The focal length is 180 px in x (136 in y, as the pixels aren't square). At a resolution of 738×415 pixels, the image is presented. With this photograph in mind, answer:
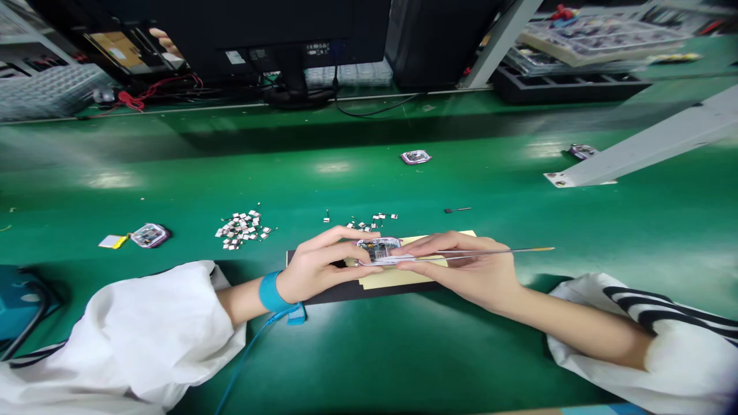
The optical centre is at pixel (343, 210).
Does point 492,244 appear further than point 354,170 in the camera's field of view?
No

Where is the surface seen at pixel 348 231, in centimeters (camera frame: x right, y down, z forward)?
(0.5, 2.7, 17.7)

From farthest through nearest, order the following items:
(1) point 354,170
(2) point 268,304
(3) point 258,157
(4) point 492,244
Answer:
1. (3) point 258,157
2. (1) point 354,170
3. (2) point 268,304
4. (4) point 492,244

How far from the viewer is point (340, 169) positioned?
1.137 feet

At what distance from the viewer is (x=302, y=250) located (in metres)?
0.170

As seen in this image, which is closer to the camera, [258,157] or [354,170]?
[354,170]

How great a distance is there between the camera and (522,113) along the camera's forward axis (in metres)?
0.448

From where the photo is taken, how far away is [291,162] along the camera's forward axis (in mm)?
371

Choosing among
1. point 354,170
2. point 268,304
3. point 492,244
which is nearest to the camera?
point 492,244

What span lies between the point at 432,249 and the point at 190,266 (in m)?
0.229

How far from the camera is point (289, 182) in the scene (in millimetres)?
324

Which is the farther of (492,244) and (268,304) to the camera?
(268,304)

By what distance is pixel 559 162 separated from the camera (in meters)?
0.335

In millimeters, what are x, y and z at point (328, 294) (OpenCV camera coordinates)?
(-17, 132, 213)

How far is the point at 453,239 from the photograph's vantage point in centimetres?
14.4

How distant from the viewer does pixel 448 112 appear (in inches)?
20.30

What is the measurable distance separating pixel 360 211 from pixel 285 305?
0.596 ft

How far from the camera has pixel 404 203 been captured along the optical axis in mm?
284

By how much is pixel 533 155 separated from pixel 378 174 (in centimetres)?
32.7

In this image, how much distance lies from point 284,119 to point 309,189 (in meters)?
0.376

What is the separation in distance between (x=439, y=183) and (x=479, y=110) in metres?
0.401

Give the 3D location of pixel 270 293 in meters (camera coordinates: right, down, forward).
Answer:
(-0.073, 0.111, 0.181)

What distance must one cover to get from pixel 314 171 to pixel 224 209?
0.583ft
